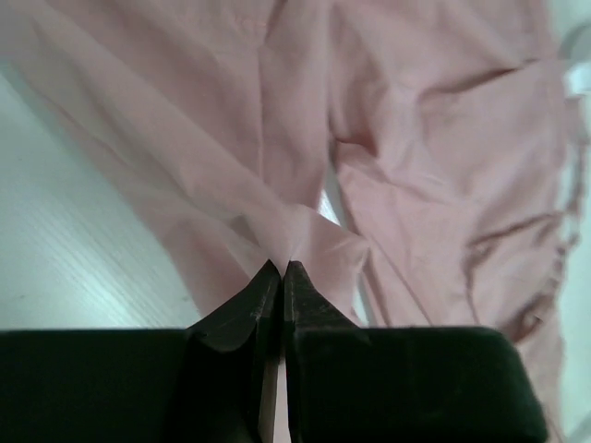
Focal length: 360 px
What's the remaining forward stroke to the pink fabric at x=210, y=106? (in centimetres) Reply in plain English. The axial distance from the jaws to the pink fabric at x=210, y=106 is 12.5 cm.
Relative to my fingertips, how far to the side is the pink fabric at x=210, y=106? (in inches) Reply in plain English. The off-center distance of the pink fabric at x=210, y=106 from the gripper centerline is 2.0 in to the left.
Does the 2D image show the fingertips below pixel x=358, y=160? Yes.
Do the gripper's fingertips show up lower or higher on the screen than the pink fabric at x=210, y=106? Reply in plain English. In the image, the gripper's fingertips appear lower than the pink fabric at x=210, y=106.
